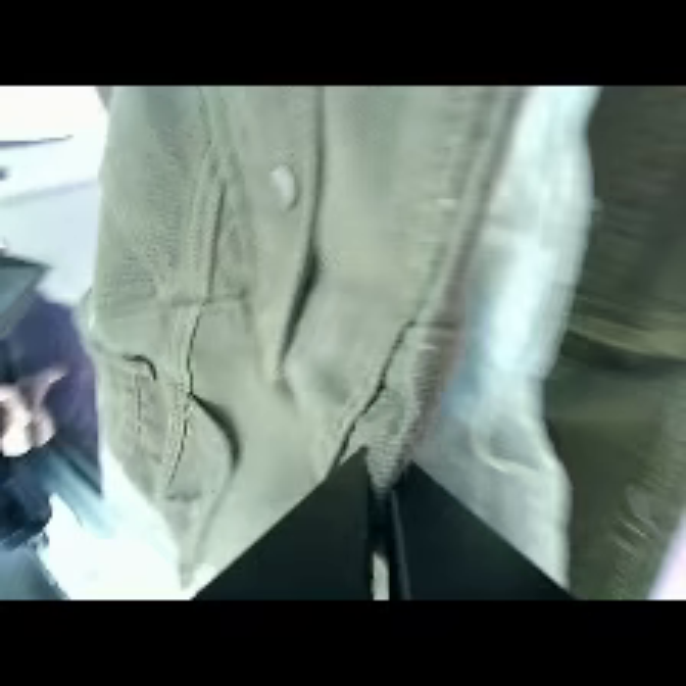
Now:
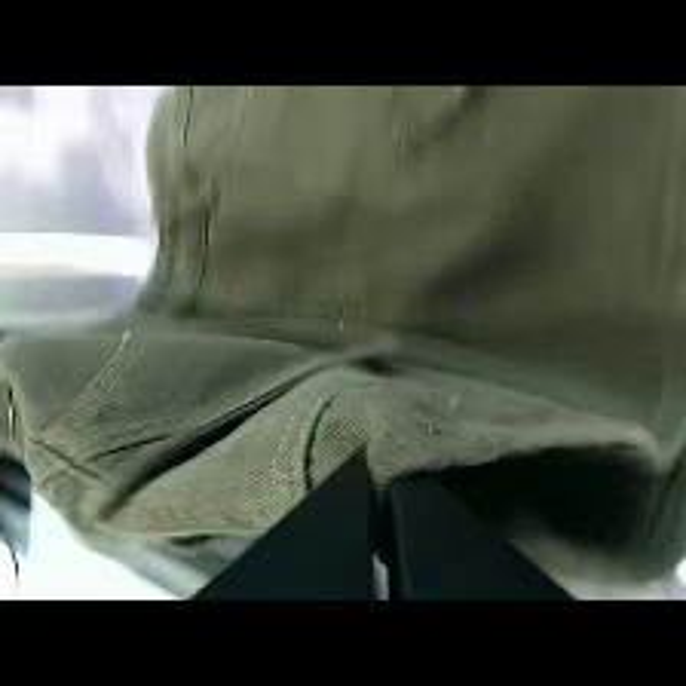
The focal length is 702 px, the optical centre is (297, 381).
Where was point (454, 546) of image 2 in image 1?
on the gripper
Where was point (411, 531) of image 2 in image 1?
on the gripper
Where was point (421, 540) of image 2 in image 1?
on the gripper
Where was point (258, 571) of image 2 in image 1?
on the gripper
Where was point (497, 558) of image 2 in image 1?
on the gripper
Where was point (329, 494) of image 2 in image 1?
on the gripper
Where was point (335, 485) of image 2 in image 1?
on the gripper
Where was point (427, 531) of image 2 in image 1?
on the gripper
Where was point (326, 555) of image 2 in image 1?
on the gripper
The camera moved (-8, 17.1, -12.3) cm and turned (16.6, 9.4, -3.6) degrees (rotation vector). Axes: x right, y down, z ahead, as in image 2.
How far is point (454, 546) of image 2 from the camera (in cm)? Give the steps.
In image 1: it moves with the camera, so can't triangulate
Estimated depth: about 11.4 cm
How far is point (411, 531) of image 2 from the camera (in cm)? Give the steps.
In image 1: it moves with the camera, so can't triangulate
Estimated depth: about 12.2 cm
